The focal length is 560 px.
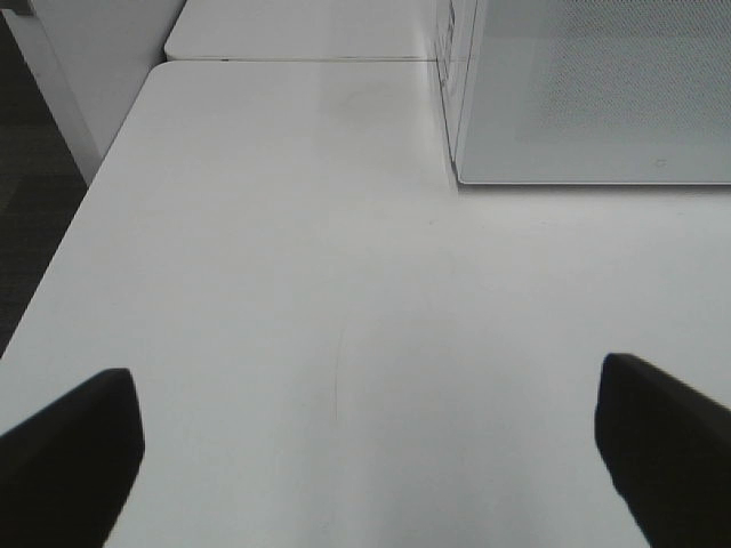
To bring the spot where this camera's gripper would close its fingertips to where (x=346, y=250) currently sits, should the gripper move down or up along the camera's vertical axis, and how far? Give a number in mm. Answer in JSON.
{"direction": "up", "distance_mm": 31}

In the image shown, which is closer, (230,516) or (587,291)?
(230,516)

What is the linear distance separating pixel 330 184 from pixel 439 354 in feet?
0.71

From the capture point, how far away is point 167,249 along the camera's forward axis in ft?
1.63

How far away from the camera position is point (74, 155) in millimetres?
580

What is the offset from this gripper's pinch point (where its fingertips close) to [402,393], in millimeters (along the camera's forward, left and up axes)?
(281, -28, -71)

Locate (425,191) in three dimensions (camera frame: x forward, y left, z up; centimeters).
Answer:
(54.9, -6.1, 5.7)

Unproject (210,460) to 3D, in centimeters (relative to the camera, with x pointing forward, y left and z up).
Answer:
(36.9, 9.9, -13.8)

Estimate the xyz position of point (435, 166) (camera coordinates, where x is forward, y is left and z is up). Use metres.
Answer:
(0.576, -0.074, 0.085)

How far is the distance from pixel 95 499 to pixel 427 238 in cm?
42.2

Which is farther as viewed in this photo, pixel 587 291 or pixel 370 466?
pixel 587 291

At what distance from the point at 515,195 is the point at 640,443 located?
1.505 ft

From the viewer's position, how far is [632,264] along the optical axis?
0.48 metres

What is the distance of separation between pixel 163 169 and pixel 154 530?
0.35m

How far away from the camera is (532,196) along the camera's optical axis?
0.54 m

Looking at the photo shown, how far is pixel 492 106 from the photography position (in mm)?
467

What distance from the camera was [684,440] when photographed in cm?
9.1

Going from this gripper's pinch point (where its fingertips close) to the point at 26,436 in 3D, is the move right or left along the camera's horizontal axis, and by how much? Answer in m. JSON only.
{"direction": "left", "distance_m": 0.053}

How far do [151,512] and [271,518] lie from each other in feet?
0.24

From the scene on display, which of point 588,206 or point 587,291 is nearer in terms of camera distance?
point 587,291

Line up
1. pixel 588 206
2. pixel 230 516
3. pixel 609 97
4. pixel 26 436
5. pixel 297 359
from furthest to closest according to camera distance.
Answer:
pixel 588 206 → pixel 609 97 → pixel 297 359 → pixel 230 516 → pixel 26 436

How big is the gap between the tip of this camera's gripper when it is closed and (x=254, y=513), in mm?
269

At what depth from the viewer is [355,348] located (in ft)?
1.40

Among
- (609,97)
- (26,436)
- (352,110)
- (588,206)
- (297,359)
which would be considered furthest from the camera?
(352,110)

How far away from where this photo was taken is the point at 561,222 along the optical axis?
0.52 meters

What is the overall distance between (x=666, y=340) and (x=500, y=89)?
9.14 inches

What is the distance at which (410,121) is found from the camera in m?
0.63
